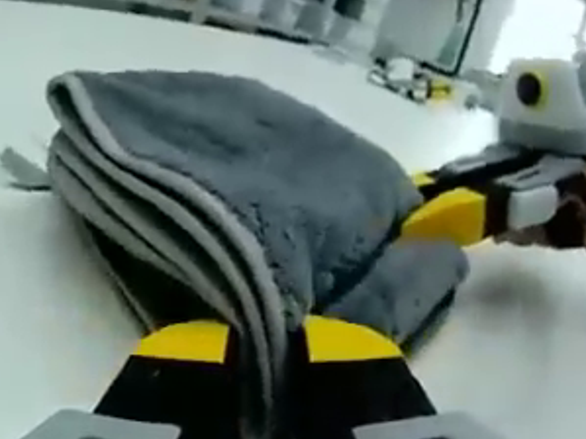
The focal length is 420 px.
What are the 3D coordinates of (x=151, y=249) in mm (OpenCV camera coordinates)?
(-41, 10, 119)

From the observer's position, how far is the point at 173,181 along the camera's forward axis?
4.43 inches

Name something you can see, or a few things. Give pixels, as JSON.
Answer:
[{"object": "folded grey towel", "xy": [210, 175]}]

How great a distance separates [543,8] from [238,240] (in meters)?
6.370

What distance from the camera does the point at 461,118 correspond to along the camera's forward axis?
111.4 cm

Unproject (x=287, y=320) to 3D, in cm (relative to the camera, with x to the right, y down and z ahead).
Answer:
(-0.1, 2.8, 11.2)

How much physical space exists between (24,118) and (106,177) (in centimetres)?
18.9

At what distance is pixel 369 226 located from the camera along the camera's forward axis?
0.185 meters

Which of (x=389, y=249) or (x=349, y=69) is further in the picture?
(x=349, y=69)

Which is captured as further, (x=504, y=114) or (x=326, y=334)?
(x=504, y=114)

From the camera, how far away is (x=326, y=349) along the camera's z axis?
10.0 centimetres

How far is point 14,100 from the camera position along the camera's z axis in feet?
0.867

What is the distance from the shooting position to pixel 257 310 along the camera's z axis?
0.107 metres

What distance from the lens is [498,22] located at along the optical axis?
488.6 centimetres

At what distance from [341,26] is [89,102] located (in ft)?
14.611

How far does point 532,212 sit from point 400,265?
96 mm

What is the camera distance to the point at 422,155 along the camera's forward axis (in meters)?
0.556

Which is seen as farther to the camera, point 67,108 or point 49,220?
point 49,220
